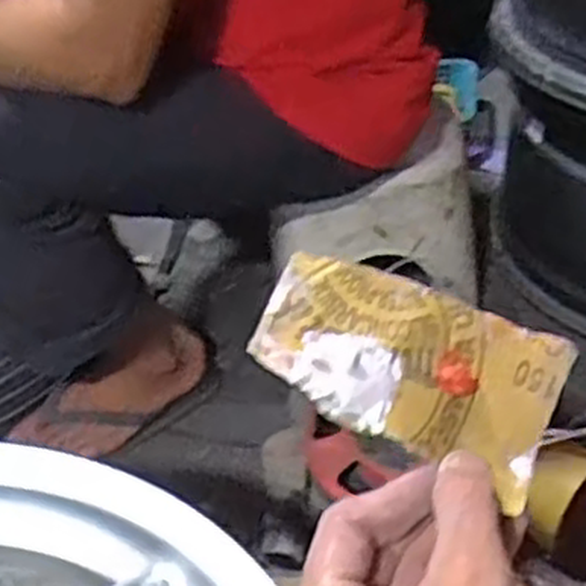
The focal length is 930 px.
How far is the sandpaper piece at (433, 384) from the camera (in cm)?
34.7
